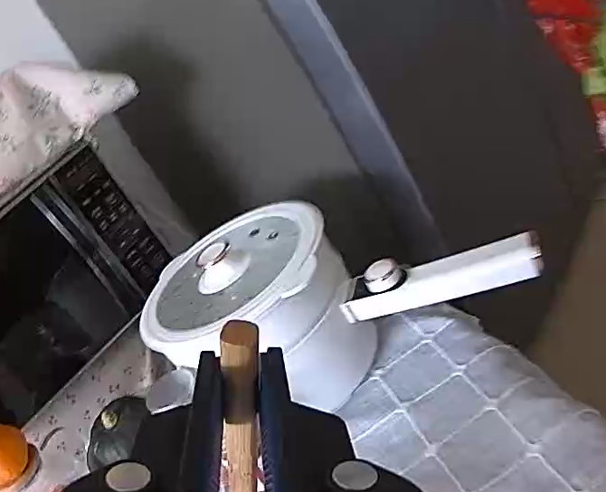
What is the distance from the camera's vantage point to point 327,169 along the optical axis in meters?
0.743

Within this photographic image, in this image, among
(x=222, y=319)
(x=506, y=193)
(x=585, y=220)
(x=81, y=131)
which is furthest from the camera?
(x=585, y=220)

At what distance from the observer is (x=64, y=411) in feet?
2.390

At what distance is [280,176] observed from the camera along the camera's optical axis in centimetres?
82.0

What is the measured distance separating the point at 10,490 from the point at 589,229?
43.19 inches

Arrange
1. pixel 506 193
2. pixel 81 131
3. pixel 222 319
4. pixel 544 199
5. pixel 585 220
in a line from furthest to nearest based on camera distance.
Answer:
1. pixel 585 220
2. pixel 544 199
3. pixel 506 193
4. pixel 81 131
5. pixel 222 319

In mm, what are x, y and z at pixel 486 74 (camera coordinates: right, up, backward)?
(281, 255, -784)

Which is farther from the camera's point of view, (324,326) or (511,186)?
(511,186)

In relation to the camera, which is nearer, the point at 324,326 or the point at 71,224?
the point at 324,326

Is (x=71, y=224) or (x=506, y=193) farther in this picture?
(x=506, y=193)

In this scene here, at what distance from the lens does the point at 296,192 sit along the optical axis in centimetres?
82.8

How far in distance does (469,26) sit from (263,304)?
536 millimetres

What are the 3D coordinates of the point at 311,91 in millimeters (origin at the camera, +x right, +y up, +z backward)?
(12, 186, -659)

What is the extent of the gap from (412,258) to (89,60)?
26.62 inches

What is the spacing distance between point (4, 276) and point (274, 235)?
14.02 inches

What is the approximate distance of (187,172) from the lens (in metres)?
0.993

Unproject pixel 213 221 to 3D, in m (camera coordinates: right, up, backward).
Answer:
(-0.170, 0.048, -1.060)

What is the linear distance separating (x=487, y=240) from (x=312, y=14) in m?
0.408

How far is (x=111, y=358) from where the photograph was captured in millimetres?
782

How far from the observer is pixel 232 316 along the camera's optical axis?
52.0 centimetres

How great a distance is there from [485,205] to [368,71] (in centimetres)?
28.3

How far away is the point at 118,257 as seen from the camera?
746 millimetres

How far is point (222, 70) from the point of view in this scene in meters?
0.728
